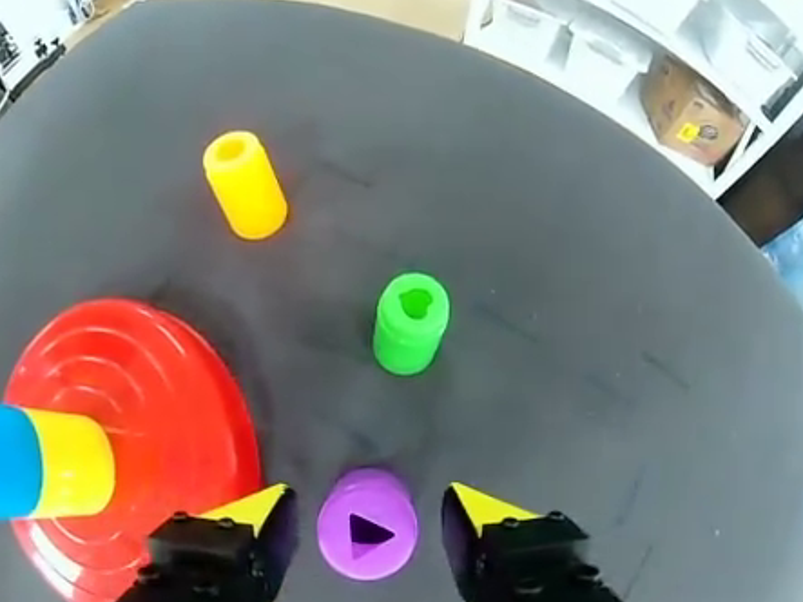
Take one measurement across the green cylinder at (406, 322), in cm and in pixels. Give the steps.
True size ~ 2.3 cm
Endpoints: (376, 313), (443, 335)
Size in pixels = sqrt((443 - 376)**2 + (335 - 313)**2) = 71 px
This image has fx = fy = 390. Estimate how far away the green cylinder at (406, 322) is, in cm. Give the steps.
Depth = focal length * true size / size in pixels = 390 * 2.3 / 71 = 12.6 cm
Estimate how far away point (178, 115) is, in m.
0.213
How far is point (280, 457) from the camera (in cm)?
16.0
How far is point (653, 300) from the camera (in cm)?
17.9
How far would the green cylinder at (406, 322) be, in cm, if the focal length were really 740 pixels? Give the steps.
Depth = focal length * true size / size in pixels = 740 * 2.3 / 71 = 24.0 cm
